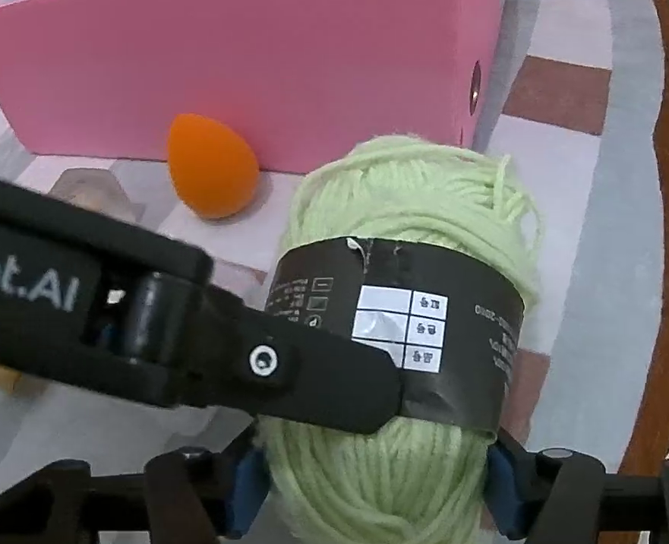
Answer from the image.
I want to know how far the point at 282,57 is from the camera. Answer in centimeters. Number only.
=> 21.3
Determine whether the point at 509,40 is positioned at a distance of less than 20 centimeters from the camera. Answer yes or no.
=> No.
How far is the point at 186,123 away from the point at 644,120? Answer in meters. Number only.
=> 0.233
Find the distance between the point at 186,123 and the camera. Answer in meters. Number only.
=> 0.232
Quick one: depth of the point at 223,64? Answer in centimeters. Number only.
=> 22.4
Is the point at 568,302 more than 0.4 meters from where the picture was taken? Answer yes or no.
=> No.
